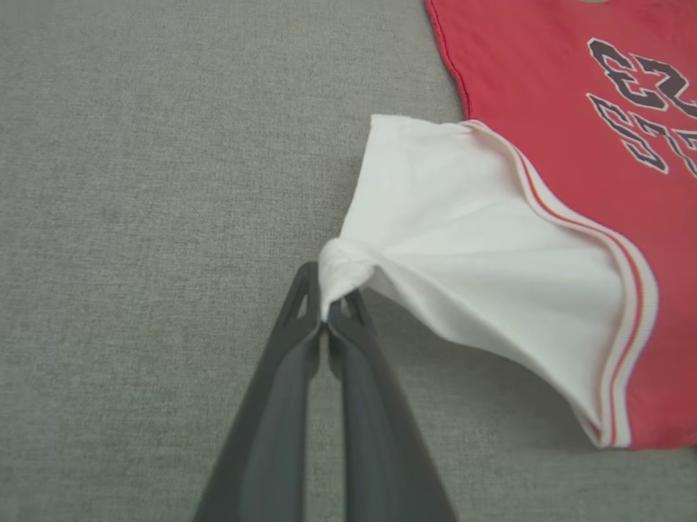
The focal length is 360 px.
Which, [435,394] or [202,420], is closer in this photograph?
[202,420]

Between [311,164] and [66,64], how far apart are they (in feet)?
0.518

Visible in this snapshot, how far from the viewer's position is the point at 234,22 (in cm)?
22.1

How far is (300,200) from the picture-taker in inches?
6.40

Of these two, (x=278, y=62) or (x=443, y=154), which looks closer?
(x=443, y=154)

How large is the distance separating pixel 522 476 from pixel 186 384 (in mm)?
127

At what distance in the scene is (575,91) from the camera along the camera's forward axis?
24.2 cm

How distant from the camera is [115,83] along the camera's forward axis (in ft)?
0.578

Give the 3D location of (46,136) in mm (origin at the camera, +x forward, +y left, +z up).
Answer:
(153, 147, 61)

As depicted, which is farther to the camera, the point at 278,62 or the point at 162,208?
the point at 278,62

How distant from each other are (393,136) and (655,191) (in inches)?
6.03

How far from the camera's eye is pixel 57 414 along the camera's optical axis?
0.358ft

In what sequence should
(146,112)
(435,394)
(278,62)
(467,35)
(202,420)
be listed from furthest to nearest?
1. (467,35)
2. (278,62)
3. (146,112)
4. (435,394)
5. (202,420)

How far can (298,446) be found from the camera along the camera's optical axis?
6.0 centimetres

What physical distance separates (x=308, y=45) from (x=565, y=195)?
175 millimetres

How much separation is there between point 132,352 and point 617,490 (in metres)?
0.190

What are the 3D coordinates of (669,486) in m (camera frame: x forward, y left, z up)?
(0.146, -0.126, -0.089)

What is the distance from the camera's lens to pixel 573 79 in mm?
248

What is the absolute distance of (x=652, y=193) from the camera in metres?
0.204

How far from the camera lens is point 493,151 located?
18.4 centimetres

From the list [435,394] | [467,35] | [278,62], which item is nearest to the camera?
[435,394]

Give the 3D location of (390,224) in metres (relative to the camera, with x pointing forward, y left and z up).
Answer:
(0.149, -0.018, 0.015)

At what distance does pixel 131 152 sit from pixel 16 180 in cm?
5.1
